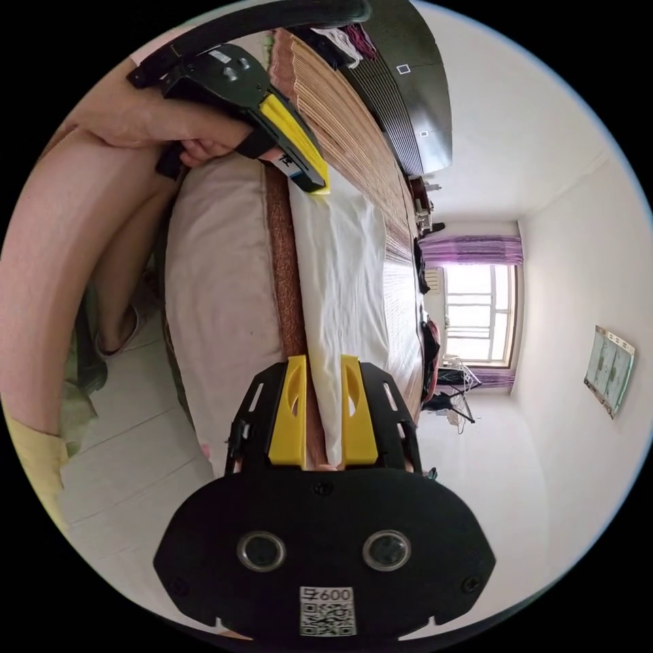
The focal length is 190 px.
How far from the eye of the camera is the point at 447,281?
404.9 cm

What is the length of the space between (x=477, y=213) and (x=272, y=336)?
478.4cm

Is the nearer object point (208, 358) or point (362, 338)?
point (208, 358)

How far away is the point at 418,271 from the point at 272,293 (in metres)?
1.59

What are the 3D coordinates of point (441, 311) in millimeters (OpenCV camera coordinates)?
(2828, -635, 4287)

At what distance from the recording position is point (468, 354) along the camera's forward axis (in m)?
4.17

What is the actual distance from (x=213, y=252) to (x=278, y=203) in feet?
0.32

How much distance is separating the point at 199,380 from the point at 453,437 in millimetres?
4063

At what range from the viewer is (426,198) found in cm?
208.7

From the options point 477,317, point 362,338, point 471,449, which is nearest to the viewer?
point 362,338

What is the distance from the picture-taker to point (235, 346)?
21.3cm

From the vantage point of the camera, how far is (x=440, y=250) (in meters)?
3.77

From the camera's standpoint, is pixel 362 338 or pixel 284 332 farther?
pixel 362 338

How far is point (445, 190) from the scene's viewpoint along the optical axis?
2.23 meters

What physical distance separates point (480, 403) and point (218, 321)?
5.06 metres

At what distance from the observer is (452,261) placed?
369.3 centimetres

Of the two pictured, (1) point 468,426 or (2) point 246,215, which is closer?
(2) point 246,215

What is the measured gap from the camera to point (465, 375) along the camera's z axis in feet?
9.82

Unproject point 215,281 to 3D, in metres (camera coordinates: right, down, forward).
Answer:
(-0.128, -0.063, 0.192)

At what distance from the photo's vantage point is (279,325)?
0.22m

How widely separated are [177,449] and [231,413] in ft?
2.79

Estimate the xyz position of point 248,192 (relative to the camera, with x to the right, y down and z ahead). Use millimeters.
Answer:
(-90, -164, 172)

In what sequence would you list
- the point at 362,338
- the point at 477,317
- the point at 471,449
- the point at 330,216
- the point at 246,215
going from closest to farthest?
the point at 246,215
the point at 330,216
the point at 362,338
the point at 471,449
the point at 477,317
